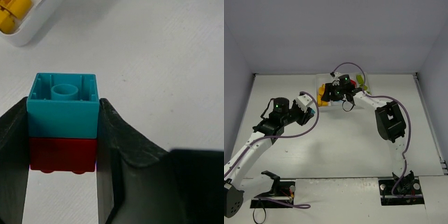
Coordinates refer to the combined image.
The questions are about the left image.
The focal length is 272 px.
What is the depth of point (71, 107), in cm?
11.6
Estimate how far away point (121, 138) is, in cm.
9.0
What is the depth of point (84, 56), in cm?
36.2
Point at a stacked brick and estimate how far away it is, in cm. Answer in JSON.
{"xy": [62, 119], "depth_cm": 11.8}
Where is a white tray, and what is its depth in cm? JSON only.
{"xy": [34, 28], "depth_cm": 36.2}
